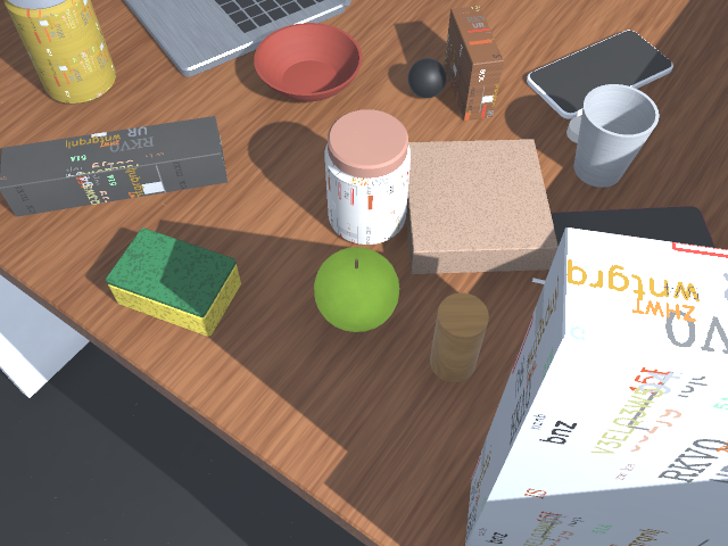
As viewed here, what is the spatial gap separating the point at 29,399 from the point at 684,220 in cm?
115.4

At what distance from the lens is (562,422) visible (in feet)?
1.065

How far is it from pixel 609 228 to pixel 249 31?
1.429ft

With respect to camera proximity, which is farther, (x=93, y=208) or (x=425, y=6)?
(x=425, y=6)

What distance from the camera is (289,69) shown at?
789 mm

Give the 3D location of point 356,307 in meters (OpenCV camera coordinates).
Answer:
(-0.006, 0.027, 0.571)

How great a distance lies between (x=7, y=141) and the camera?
0.736 meters

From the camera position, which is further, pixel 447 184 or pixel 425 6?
pixel 425 6

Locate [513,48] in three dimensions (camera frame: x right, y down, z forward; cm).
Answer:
(16.5, -24.8, 81.6)

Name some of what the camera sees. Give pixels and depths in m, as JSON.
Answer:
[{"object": "box", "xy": [472, 63], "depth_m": 0.694}, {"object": "jar", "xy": [367, 175], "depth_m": 0.588}, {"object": "cup", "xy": [607, 148], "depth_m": 0.653}, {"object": "cylinder", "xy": [458, 337], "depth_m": 0.531}]

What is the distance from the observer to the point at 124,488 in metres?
1.258

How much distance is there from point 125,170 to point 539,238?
36.8 centimetres

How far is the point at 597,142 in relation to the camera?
654 mm

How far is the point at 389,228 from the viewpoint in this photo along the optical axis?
649mm

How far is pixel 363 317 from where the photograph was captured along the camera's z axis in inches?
22.71

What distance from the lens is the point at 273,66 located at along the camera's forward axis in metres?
0.780

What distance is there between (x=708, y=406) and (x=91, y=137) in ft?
1.896
